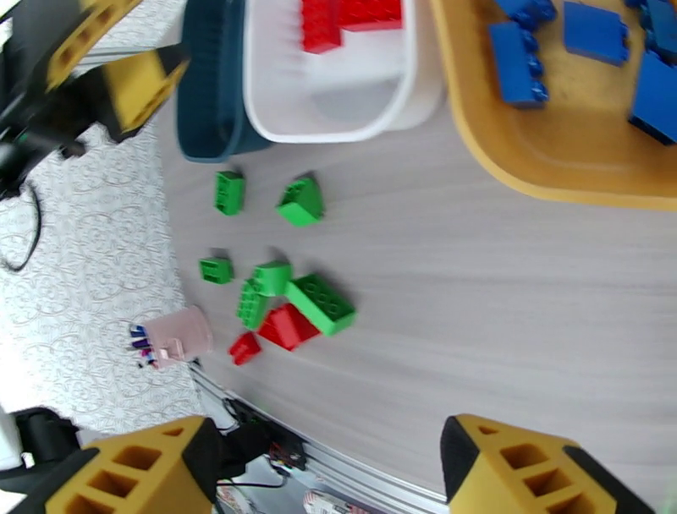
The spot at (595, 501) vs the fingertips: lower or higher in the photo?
Lower.
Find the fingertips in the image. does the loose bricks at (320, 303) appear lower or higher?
Higher.
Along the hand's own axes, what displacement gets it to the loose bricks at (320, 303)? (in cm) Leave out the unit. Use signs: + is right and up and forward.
(-1.6, -10.1, 21.7)
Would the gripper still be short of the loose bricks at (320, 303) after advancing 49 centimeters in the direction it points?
No.
